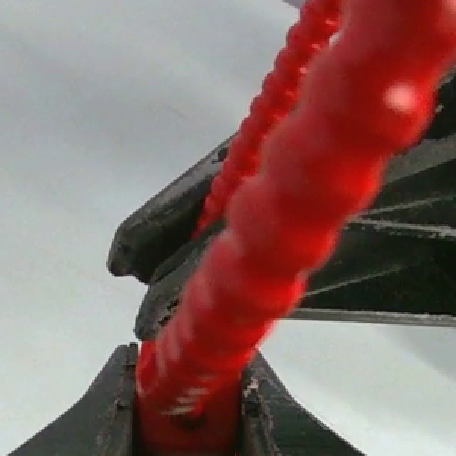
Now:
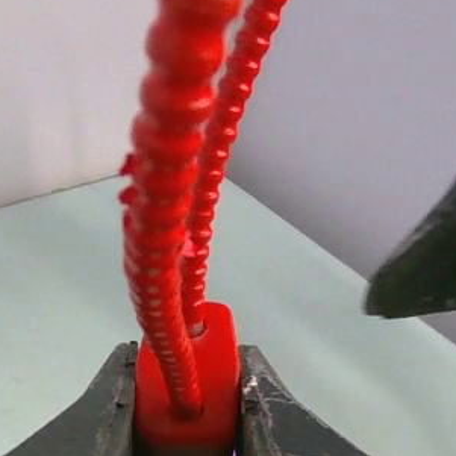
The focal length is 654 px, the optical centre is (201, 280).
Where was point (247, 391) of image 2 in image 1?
on the gripper
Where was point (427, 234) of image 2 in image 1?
moved
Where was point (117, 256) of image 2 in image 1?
[23, 41]
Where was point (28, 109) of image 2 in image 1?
out of view
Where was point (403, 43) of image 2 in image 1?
out of view
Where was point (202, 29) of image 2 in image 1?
moved
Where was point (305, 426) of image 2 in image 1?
on the gripper
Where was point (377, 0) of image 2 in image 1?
out of view
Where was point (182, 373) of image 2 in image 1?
on the gripper
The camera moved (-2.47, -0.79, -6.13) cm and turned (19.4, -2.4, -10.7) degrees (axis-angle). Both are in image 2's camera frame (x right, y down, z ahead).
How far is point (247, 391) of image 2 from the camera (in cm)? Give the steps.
Same point in image 1: it moves with the camera, so can't triangulate
Depth ≈ 11.2 cm
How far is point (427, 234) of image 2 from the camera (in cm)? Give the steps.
Same point in image 1: it moved, so can't triangulate
Depth ≈ 18.8 cm
